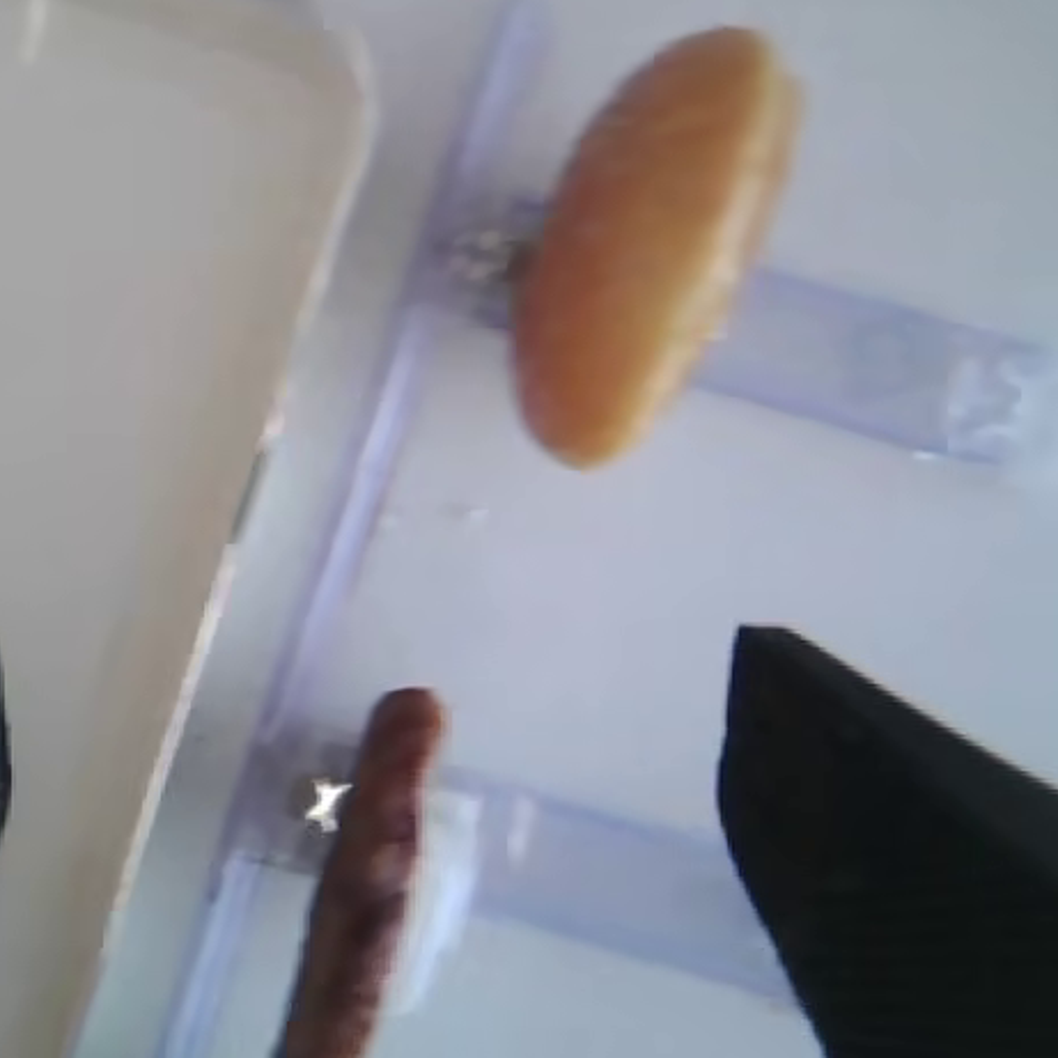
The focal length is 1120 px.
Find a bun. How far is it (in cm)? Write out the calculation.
Pixel: (673, 175)
Edges: (547, 448), (748, 30)
Size in pixels = sqrt((748 - 547)**2 + (448 - 30)**2) = 464 px
Actual size ~ 8.8 cm
Depth = focal length * actual size / size in pixels = 1120 * 8.8 / 464 = 21.2 cm
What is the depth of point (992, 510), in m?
0.293
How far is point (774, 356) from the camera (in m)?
0.290
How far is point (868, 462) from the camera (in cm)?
29.3
